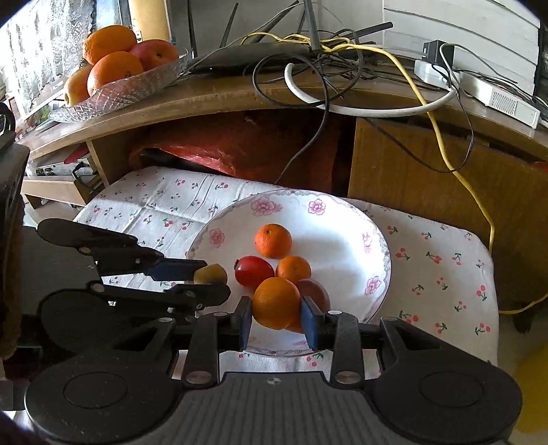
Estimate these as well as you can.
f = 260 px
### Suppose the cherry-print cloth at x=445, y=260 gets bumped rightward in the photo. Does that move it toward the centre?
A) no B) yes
A)

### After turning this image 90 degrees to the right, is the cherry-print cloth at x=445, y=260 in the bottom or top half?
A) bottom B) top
A)

